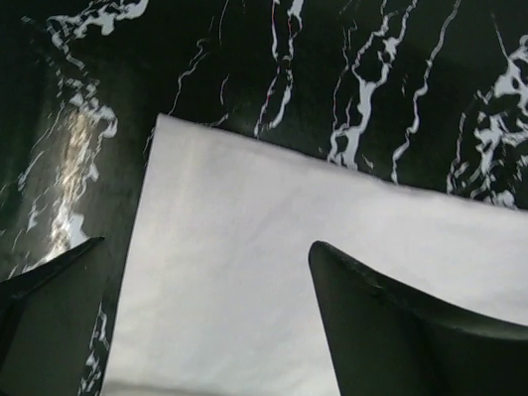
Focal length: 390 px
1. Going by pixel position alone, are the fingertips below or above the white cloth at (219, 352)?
Above.
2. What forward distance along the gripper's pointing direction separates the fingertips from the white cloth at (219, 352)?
1.7 centimeters.
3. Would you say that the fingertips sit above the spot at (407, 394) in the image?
Yes.
